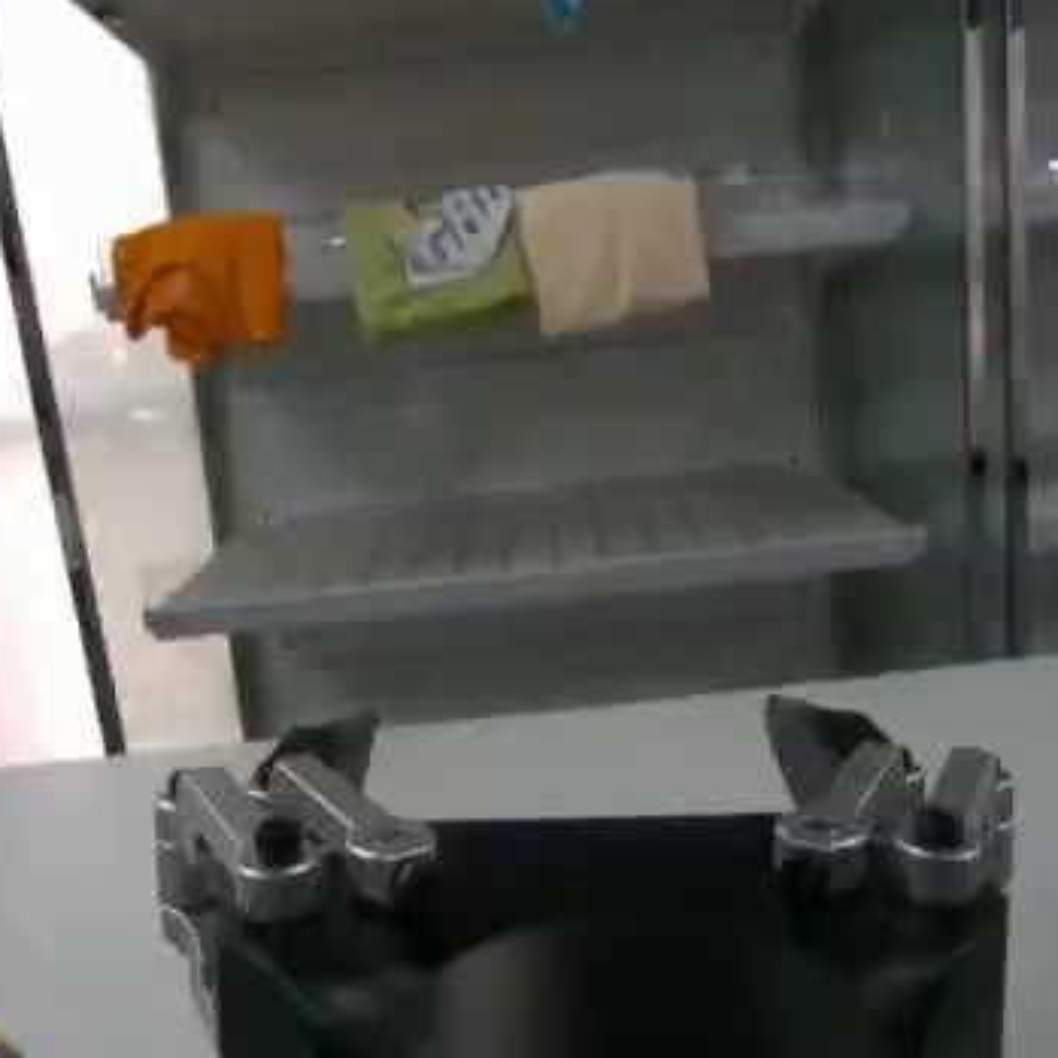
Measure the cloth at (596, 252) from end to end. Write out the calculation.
True span ≈ 19.0 cm
Endpoints: (528, 264), (701, 234)
Span in the image = √((701 − 528)² + (264 − 234)²) = 176 px
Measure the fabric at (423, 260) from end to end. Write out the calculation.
True span ≈ 17.9 cm
Endpoints: (352, 275), (516, 243)
Span in the image = √((516 − 352)² + (275 − 243)²) = 167 px
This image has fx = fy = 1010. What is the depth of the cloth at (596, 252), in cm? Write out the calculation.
Depth = focal length × true span ÷ span in the image = 1010 × 19.0 ÷ 176 = 109.0 cm
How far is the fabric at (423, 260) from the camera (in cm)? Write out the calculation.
Depth = focal length × true span ÷ span in the image = 1010 × 17.9 ÷ 167 = 108.3 cm
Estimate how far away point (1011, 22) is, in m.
0.927
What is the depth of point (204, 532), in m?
1.739
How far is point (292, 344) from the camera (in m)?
1.474
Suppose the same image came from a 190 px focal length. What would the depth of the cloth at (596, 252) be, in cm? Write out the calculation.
Depth = focal length × true span ÷ span in the image = 190 × 19.0 ÷ 176 = 20.5 cm
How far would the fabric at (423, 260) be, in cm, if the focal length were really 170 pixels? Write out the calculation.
Depth = focal length × true span ÷ span in the image = 170 × 17.9 ÷ 167 = 18.2 cm
